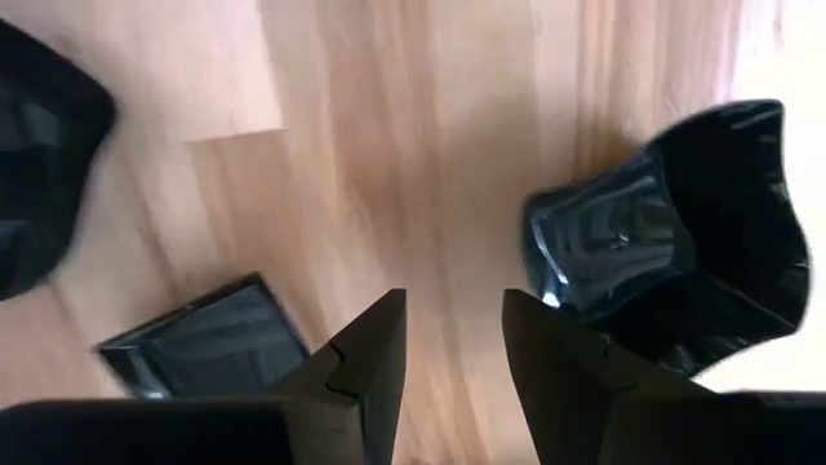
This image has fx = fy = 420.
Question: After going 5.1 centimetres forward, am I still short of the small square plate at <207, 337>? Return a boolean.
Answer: False

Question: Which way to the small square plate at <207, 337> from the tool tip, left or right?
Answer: left

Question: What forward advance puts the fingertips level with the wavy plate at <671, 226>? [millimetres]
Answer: 50

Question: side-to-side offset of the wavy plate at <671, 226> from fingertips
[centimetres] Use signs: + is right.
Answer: 8.3

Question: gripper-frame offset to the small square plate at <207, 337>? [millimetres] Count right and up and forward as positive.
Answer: (-87, -31, 29)

